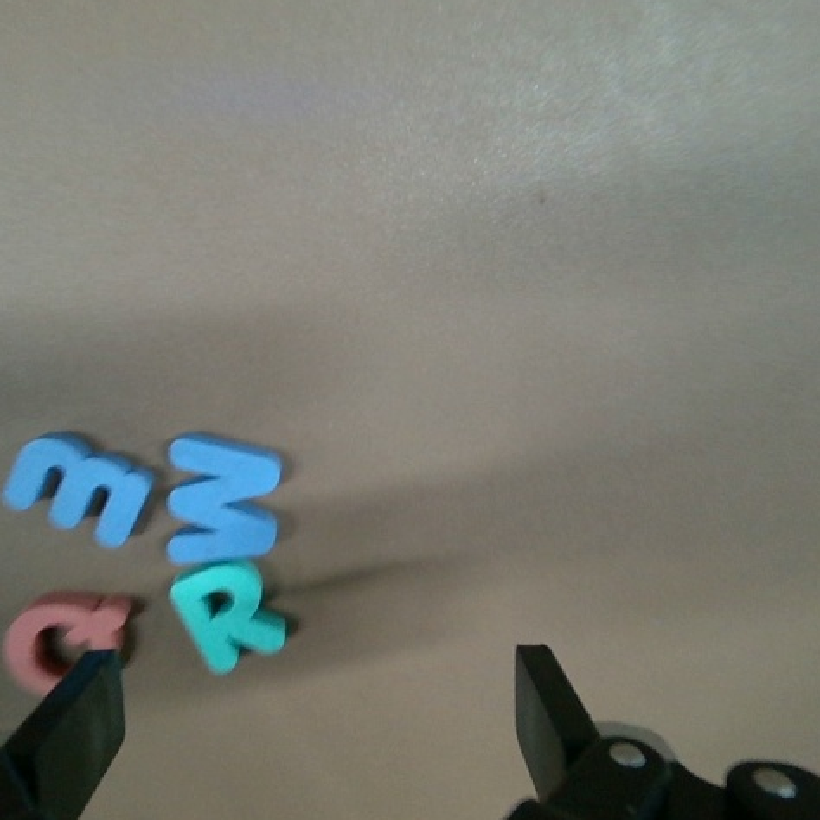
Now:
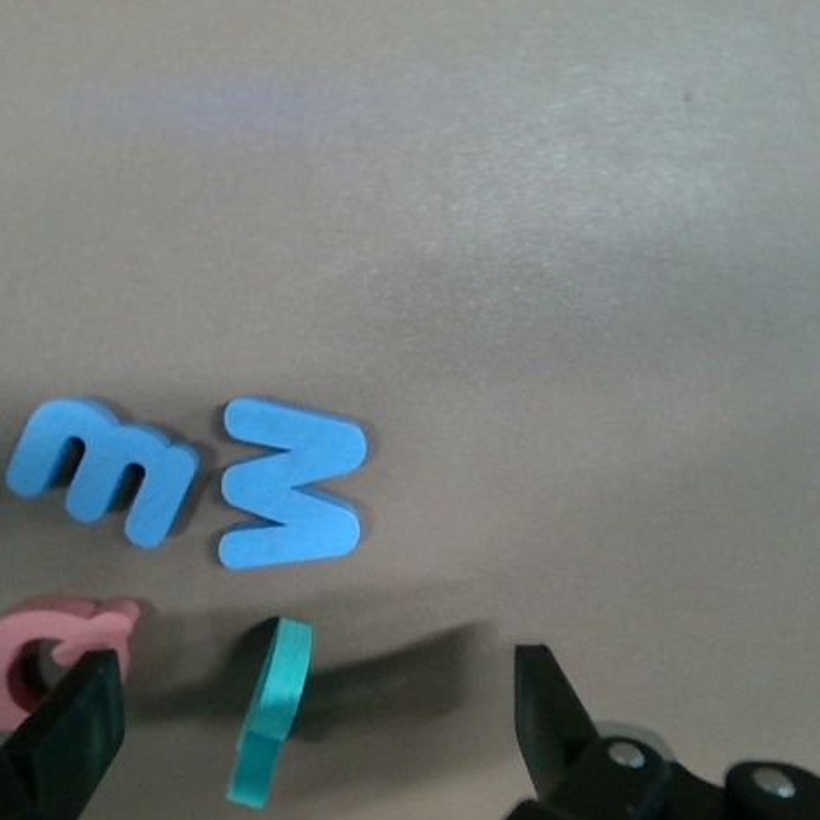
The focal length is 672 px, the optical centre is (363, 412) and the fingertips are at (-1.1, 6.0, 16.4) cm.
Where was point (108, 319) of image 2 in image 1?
[79, 373]
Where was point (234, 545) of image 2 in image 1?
[179, 546]
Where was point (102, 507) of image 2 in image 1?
[78, 518]
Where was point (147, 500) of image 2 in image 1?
[112, 513]
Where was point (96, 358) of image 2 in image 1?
[70, 403]
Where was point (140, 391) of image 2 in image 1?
[106, 427]
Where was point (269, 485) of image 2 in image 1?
[204, 503]
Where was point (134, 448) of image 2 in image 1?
[100, 475]
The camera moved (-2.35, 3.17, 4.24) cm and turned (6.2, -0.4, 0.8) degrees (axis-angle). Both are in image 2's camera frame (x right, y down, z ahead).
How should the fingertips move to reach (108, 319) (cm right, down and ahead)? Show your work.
In image 1: (79, 373)
Lens distortion: small
Without the rotation = (79, 373) rotated by (-6.2, 0.4, -0.8) degrees = (85, 450)
Parallax in y = 450 − 319 = 131 px
Pixels from centre = 450 − 412 = 38 px
Depth = (focal length × move down − pixels from centre × move ahead) ÷ parallax = (672 × 3.17 − 38 × 4.24) ÷ 131 = (2130.24 − 161.12) ÷ 131 = 1969.12 ÷ 131 = 15.0 cm
Right of the camera = (x − centre x) × depth ÷ focal length = (108 − 363) × 15.0 ÷ 672 = -5.7 cm
Down from the camera = (y − centre y) × depth ÷ focal length = (319 − 412) × 15.0 ÷ 672 = -2.1 cm
Offset = (right, down, depth) − fingertips = (-5.7, -2.1, 15.0) − (-1.1, 6.0, 16.4) = (-4.6, -8.1, -1.4) cm
Is that point where the fingertips would close? no
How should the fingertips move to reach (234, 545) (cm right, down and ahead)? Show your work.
In image 1: (179, 546)
Lens distortion: small
Without the rotation = (179, 546) rotated by (-6.2, 0.4, -0.8) degrees = (181, 626)
Parallax in y = 626 − 545 = 81 px
Pixels from centre = 626 − 412 = 214 px
Depth = (focal length × move down − pixels from centre × move ahead) ÷ parallax = (672 × 3.17 − 214 × 4.24) ÷ 81 = (2130.24 − 907.36) ÷ 81 = 1222.88 ÷ 81 = 15.1 cm
Right of the camera = (x − centre x) × depth ÷ focal length = (234 − 363) × 15.1 ÷ 672 = -2.9 cm
Down from the camera = (y − centre y) × depth ÷ focal length = (545 − 412) × 15.1 ÷ 672 = 3.0 cm
Offset = (right, down, depth) − fingertips = (-2.9, 3.0, 15.1) − (-1.1, 6.0, 16.4) = (-1.8, -3.0, -1.3) cm
Is that point where the fingertips would close? no
